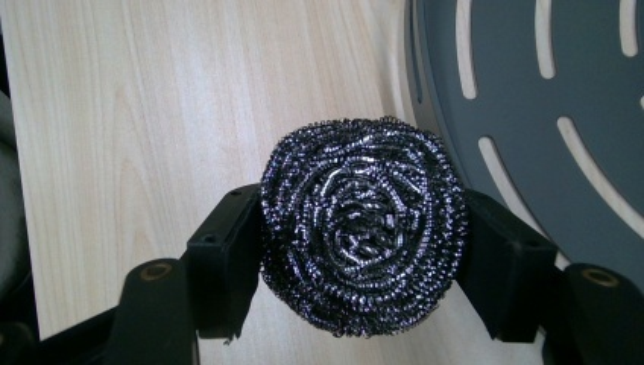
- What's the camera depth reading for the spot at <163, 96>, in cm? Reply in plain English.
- The camera is 19.2cm from the spot at <163, 96>.
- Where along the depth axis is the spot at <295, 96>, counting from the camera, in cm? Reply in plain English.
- Approximately 18.4cm.
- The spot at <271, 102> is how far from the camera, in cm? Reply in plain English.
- Somewhere near 18.5cm.
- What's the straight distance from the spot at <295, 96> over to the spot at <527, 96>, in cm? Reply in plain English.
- Just about 12.2cm.
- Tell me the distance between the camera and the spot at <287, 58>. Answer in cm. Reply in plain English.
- I'd estimate 18.6cm.
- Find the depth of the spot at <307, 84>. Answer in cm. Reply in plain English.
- The depth is 18.3cm.
